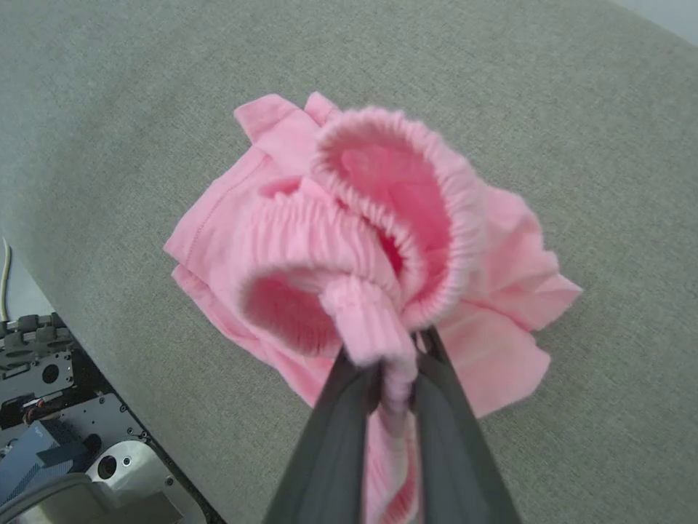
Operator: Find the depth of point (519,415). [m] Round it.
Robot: 0.19 m
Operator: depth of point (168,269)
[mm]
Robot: 268 mm
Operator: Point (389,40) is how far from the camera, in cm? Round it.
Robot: 28 cm
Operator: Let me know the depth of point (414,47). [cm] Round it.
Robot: 27 cm
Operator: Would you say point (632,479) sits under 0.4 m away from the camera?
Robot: yes
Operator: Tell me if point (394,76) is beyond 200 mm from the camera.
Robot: yes
